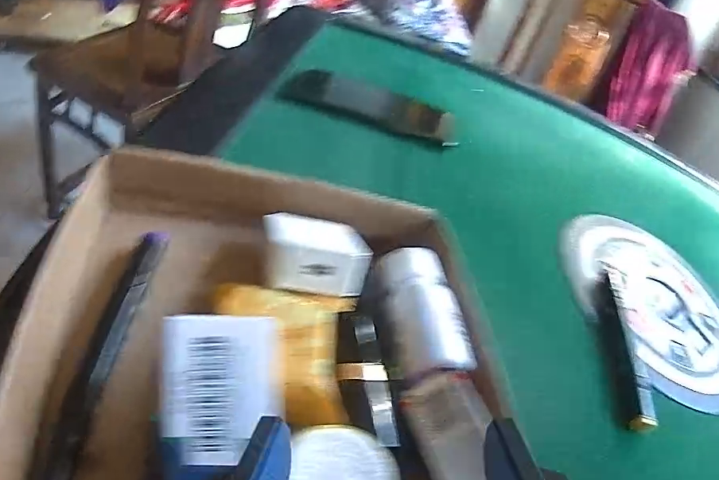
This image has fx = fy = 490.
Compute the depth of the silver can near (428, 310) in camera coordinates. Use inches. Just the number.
9.1

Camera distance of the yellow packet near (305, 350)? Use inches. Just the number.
7.4

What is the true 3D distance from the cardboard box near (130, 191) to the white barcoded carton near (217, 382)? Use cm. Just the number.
15.1

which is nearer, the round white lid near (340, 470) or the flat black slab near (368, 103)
round white lid

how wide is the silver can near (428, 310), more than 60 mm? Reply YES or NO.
NO

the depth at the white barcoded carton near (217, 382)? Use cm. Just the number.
13.6

